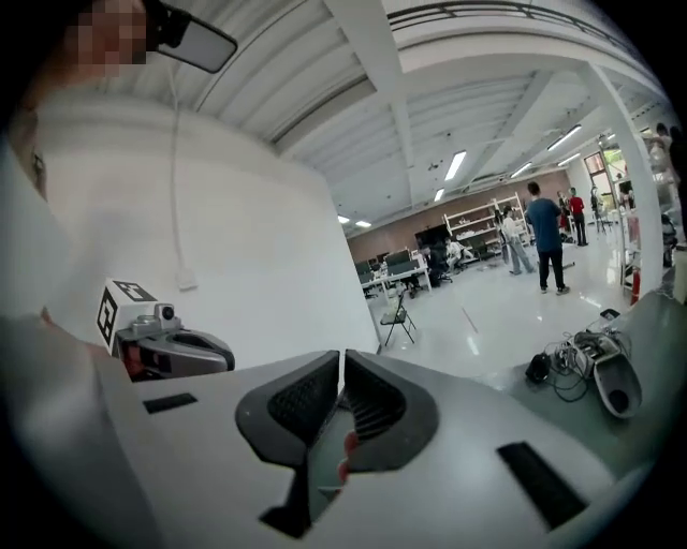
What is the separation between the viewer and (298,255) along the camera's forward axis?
1342 millimetres

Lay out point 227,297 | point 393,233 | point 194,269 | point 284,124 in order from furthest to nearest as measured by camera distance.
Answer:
point 393,233 → point 284,124 → point 227,297 → point 194,269

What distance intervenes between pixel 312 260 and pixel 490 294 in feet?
11.307

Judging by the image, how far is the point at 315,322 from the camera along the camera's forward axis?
1.290 meters

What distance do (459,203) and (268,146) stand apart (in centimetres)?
538.1

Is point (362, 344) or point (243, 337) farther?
point (362, 344)

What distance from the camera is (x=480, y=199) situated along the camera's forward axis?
13.202 feet

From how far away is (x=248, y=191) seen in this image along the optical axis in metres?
1.010

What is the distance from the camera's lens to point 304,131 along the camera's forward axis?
1208 mm

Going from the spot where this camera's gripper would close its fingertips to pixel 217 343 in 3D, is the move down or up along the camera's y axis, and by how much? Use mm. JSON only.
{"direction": "down", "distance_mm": 33}

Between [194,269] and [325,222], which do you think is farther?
[325,222]

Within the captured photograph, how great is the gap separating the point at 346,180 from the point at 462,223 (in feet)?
13.520

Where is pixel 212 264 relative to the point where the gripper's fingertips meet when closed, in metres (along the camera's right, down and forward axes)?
(-0.678, -0.089, 0.599)

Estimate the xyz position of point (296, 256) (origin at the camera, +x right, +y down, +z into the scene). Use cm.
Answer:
(-39.1, -11.9, 131.1)

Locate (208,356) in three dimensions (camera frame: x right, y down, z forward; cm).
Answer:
(-12.9, 8.2, 11.7)

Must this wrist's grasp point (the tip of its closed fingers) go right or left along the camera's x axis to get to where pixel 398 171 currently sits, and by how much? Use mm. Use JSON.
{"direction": "right", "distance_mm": 1089}

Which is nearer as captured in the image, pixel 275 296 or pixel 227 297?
pixel 227 297

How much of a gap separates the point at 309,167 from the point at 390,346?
2.890 metres

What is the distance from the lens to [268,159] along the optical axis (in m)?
1.268

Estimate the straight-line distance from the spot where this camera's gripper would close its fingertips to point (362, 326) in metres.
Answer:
2.060

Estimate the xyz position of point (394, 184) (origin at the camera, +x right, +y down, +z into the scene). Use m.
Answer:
(1.186, -2.028, 3.454)

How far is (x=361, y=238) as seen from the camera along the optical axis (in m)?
4.883

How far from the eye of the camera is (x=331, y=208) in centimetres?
217.8

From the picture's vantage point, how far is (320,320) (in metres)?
1.354

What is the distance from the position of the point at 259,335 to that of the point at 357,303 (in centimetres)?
143.6

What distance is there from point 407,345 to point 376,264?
2.962 m

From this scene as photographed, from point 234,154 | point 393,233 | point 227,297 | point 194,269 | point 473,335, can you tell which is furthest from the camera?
point 393,233
